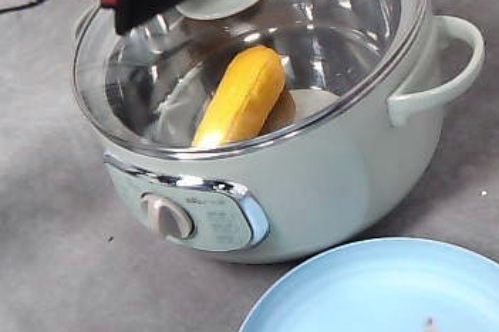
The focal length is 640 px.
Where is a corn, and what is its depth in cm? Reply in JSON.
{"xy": [236, 98], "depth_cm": 46.6}
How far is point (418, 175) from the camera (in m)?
0.435
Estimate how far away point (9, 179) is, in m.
0.629
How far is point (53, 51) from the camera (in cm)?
73.8
